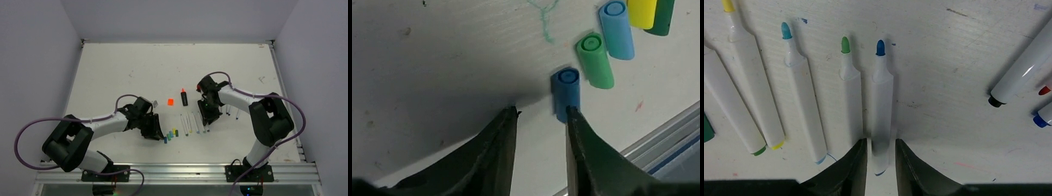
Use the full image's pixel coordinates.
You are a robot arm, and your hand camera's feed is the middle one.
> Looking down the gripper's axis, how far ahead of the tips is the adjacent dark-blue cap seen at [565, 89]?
Roughly 0.007 m.
